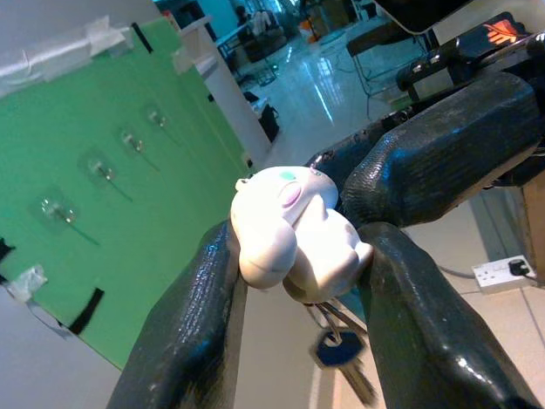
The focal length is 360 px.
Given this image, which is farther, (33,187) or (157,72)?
(157,72)

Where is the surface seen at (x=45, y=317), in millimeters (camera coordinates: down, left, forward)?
(124, 247, 387)

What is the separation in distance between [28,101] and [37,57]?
7.2 centimetres

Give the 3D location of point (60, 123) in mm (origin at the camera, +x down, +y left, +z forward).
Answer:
(-106, 276, 462)

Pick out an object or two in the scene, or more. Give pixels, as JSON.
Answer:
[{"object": "white figure keyring", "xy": [294, 234]}]

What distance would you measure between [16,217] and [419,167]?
43.1cm

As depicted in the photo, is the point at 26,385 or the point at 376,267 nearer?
the point at 376,267

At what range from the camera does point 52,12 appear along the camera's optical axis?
1.651 ft

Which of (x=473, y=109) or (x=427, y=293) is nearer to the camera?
(x=427, y=293)

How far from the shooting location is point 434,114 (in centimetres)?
9.9

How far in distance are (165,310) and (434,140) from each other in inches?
3.14

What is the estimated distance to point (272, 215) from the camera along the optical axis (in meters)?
0.080

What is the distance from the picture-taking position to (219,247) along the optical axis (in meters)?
0.077

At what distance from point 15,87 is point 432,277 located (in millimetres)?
516

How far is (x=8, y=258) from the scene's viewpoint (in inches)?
14.57

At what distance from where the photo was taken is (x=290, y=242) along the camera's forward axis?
7.7cm

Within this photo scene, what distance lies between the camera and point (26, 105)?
43.0 centimetres

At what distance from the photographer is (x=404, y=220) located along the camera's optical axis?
10.2 cm
